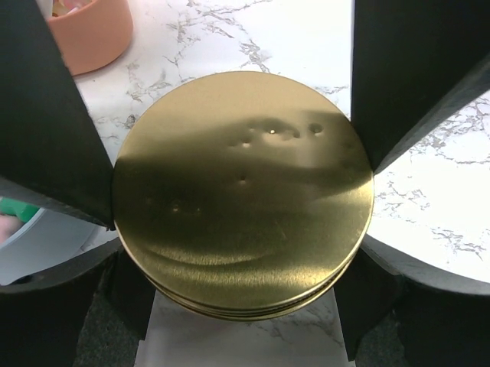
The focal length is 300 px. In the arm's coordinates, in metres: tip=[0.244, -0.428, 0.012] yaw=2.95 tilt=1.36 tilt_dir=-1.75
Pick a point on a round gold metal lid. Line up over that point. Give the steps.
Round gold metal lid: at (242, 185)
Going straight down, the gripper lands at: (246, 222)
Gap right in the image ≈ 0.003 m
Gap up in the image ≈ -0.012 m (measured in the arm's xy plane; from this camera angle, the point appears above the landing spot)
Image right, in the arm's axes = (cos(yaw), sin(yaw)) = (cos(2.95), sin(2.95)) = (-0.982, 0.190)
Image up, in the arm's axes = (-sin(yaw), cos(yaw)) = (-0.190, -0.982)
Move = gap right * image right + gap up * image up = 0.003 * (-0.982, 0.190) + (-0.012) * (-0.190, -0.982) = (-0.001, 0.012) m
New position = tip + move = (0.244, -0.428) + (-0.001, 0.012) = (0.243, -0.416) m
Distance to move = sqrt((-0.001)^2 + 0.012^2) = 0.012 m
Lined up before moving (within 0.02 m)? 0.012 < 0.02, so yes
